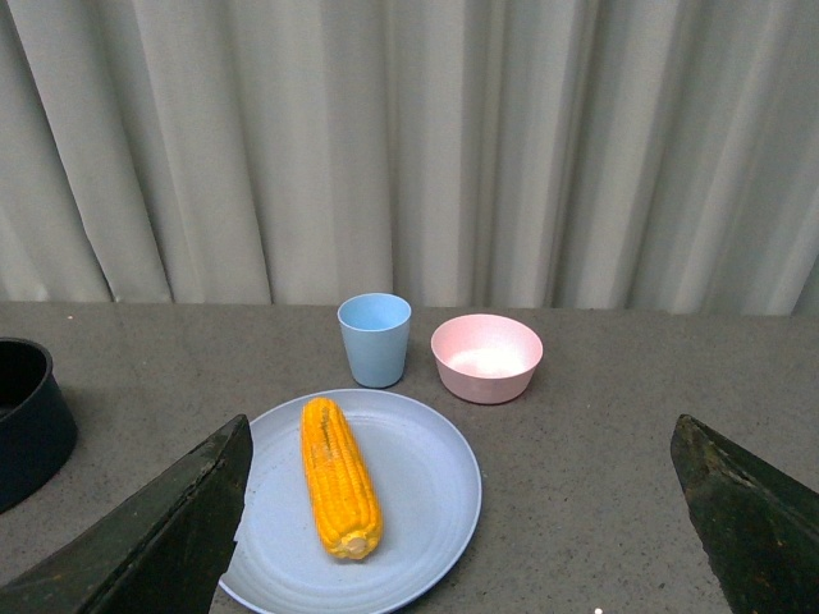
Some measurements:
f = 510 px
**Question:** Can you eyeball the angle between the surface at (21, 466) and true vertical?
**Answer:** 8°

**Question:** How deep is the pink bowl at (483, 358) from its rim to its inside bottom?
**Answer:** 4.3 cm

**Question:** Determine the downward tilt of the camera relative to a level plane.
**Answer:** 29°

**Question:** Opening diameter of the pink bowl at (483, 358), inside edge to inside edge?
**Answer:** 11.6 cm

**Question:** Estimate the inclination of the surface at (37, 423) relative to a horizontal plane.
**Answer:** 86°

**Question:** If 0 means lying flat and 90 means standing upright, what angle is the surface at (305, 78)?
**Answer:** 86°

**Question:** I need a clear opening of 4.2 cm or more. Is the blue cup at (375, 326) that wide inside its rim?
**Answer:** Yes

